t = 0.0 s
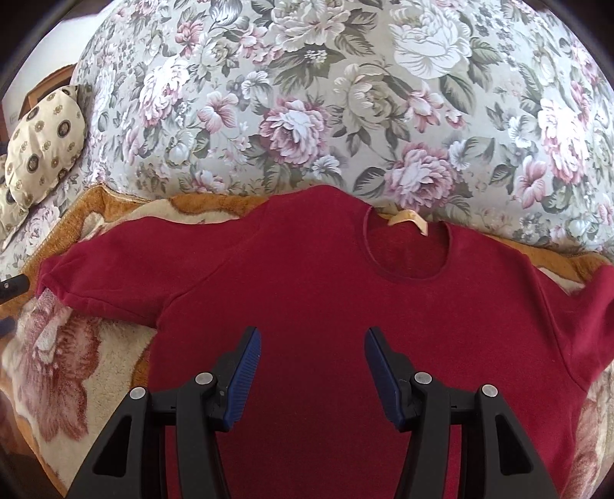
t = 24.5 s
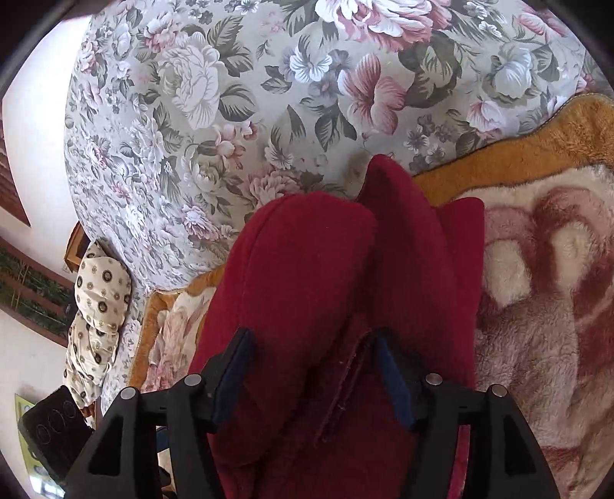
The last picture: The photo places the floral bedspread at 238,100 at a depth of 7.5 inches.
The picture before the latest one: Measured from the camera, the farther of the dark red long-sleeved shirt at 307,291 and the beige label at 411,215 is the beige label.
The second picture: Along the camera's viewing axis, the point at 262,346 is 4.4 inches out.
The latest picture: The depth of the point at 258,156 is 9.0 inches.
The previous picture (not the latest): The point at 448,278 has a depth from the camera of 7.2 inches.
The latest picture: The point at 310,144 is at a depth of 8.0 inches.
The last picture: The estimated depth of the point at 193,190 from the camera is 11.5 inches.
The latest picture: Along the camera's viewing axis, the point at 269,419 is 4.1 inches out.
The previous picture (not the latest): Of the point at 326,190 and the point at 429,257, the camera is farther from the point at 326,190.
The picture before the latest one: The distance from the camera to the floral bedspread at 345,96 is 7.9 inches.
